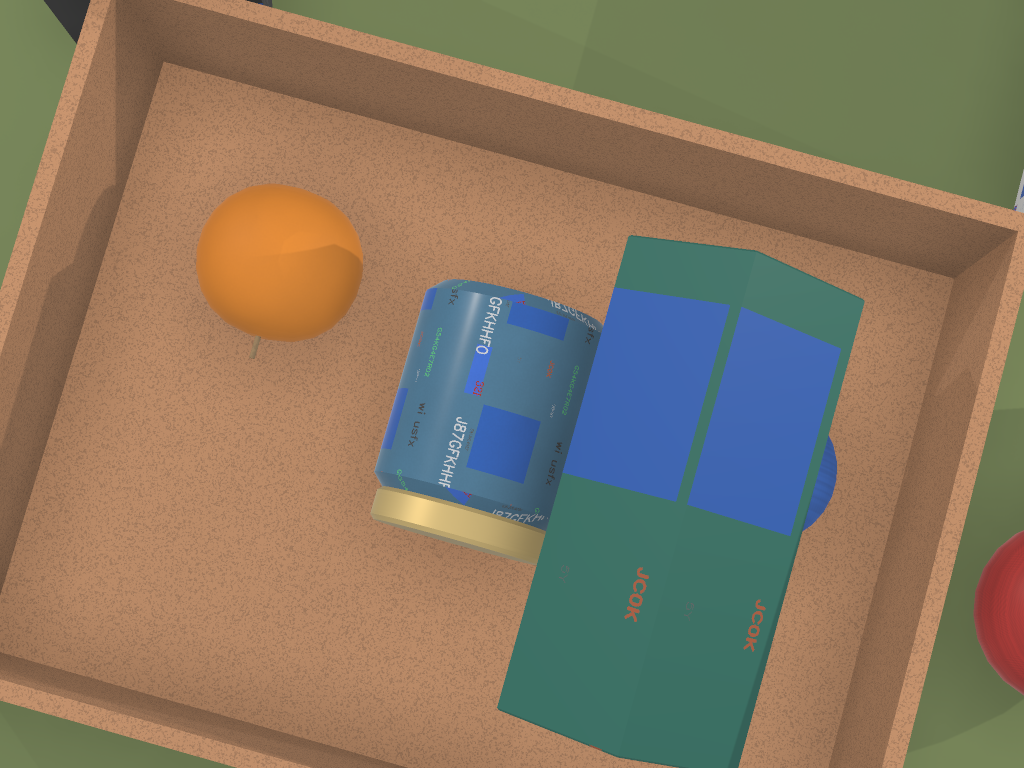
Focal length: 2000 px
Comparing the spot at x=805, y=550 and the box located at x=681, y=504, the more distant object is the spot at x=805, y=550.
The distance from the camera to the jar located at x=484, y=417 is 83.7 centimeters.
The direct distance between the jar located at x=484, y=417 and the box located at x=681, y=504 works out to 10.5 centimeters.
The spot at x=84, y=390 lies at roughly 92.4 centimeters from the camera.
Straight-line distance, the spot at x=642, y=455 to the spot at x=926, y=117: 25.8 centimeters.
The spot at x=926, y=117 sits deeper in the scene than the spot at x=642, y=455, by 14.8 centimeters.
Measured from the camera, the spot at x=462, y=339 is 84.6 centimeters away.
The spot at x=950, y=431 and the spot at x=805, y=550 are 10.7 centimeters apart.
